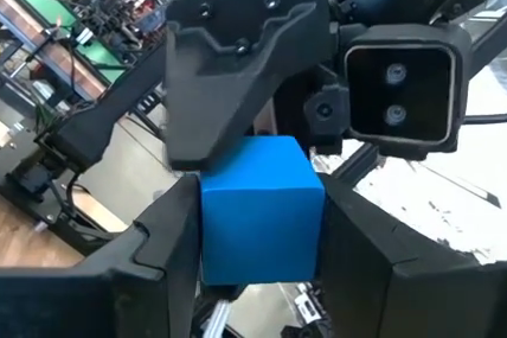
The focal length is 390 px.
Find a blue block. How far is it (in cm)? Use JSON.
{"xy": [262, 191], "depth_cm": 9.2}
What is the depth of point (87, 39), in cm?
183.1
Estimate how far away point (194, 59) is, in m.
0.134
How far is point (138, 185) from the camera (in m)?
3.255
